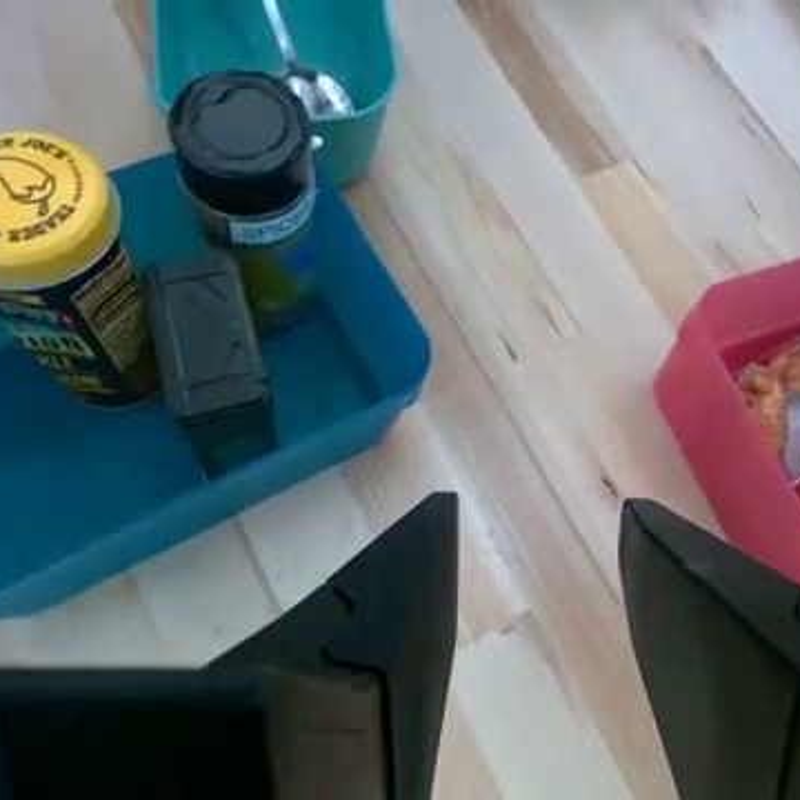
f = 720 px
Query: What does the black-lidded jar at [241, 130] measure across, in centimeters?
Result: 4.0 cm.
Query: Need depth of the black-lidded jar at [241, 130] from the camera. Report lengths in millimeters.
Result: 229 mm.
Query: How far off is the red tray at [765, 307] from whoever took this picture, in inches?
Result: 12.0 in.
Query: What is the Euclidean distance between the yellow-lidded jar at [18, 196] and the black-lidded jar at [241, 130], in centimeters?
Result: 6.7 cm.
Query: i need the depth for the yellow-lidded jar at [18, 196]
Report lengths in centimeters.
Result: 20.1 cm.
